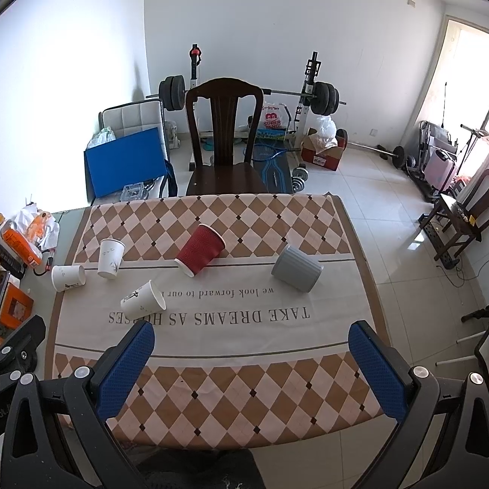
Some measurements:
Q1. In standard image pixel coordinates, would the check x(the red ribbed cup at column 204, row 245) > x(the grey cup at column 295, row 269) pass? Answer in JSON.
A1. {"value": "no"}

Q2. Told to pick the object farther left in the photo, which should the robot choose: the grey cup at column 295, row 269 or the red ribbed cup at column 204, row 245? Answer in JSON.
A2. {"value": "the red ribbed cup"}

